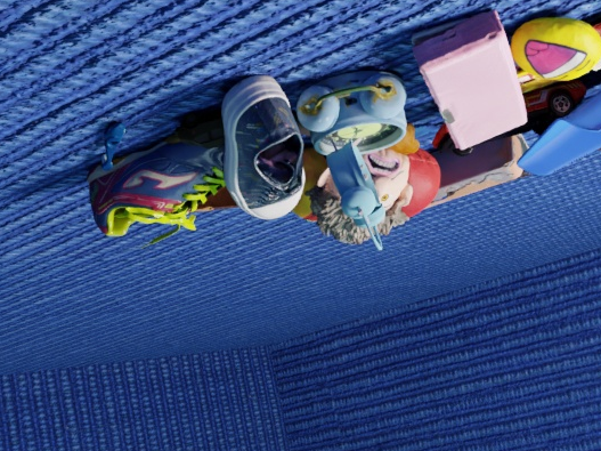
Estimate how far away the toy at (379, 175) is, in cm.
127.1
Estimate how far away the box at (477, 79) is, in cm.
108.9
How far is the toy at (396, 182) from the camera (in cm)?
138.1
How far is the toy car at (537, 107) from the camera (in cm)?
126.8
